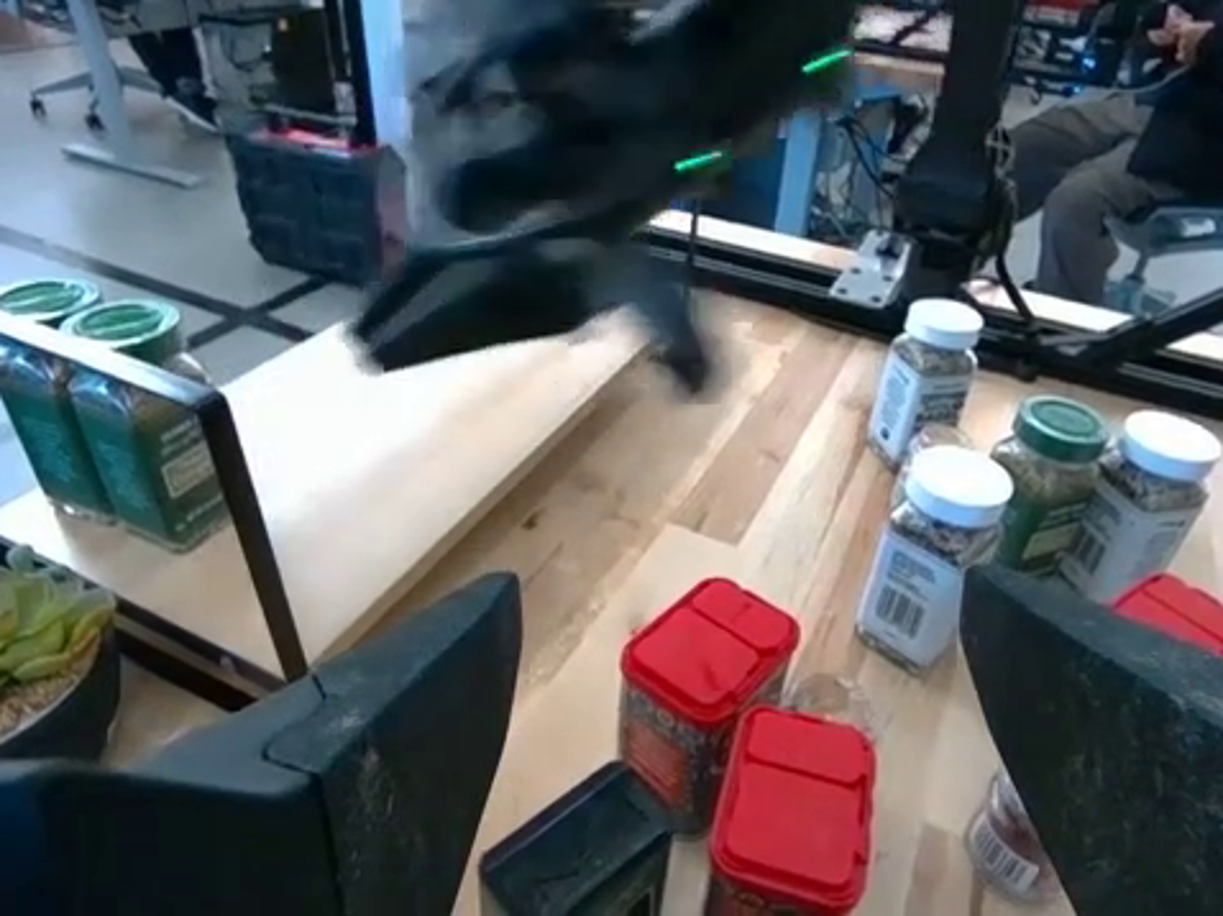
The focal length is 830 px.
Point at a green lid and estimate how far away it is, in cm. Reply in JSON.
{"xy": [1063, 428], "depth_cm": 42.0}
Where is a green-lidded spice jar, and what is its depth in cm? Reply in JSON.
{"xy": [31, 374], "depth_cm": 34.7}
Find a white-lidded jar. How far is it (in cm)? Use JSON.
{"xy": [1147, 505], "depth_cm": 42.2}
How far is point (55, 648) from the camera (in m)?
0.302
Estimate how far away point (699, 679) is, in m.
0.301
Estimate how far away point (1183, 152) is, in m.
2.051
